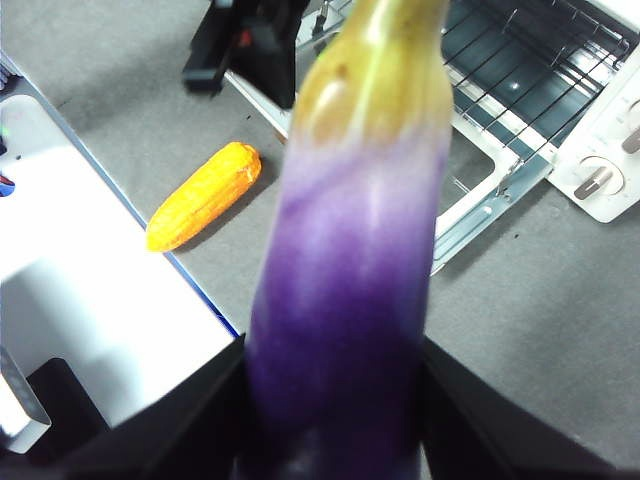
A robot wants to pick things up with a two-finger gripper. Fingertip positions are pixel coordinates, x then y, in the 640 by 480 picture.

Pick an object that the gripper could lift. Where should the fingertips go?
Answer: [[183, 171], [231, 235]]

